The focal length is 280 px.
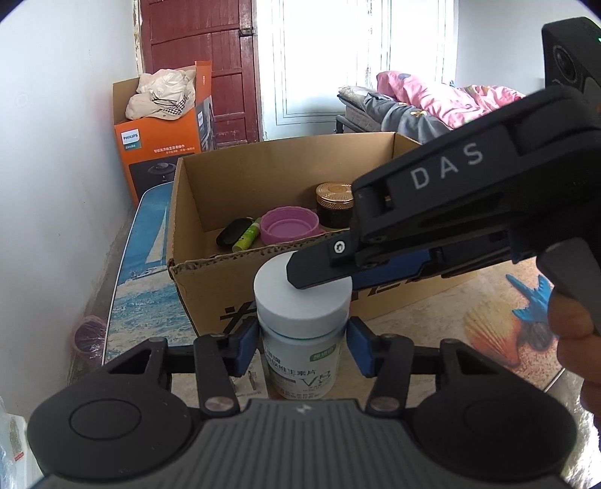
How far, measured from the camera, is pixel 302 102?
6.010ft

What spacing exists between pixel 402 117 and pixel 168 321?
831mm

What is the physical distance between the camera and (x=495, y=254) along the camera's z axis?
0.11 metres

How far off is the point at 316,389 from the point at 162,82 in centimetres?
147.6

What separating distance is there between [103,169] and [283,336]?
1.37 metres

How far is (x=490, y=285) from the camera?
27.9 cm

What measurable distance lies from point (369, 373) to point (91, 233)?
122.9 centimetres

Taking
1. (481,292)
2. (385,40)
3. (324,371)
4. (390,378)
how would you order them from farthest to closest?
(385,40) → (481,292) → (324,371) → (390,378)

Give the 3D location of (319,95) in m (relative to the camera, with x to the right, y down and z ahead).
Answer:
(0.131, -1.178, 1.817)

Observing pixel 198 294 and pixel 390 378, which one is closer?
pixel 390 378

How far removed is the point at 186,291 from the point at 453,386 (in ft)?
0.47

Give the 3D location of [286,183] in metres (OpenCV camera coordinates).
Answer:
(-0.020, -0.097, 0.365)

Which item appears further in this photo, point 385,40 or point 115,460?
point 385,40

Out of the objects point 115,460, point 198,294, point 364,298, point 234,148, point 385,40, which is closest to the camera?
point 115,460

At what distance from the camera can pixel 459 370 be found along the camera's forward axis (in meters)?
0.07

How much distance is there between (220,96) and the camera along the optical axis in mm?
1681

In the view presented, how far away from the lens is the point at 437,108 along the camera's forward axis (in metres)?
0.75

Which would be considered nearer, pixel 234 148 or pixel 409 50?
pixel 234 148

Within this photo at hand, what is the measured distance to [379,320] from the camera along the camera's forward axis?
0.25m

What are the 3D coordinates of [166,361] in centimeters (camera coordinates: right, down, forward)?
(-4.7, 3.6, 8.4)

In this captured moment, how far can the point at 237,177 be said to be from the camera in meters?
0.34

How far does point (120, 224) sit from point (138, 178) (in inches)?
10.02

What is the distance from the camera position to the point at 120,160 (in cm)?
121.2
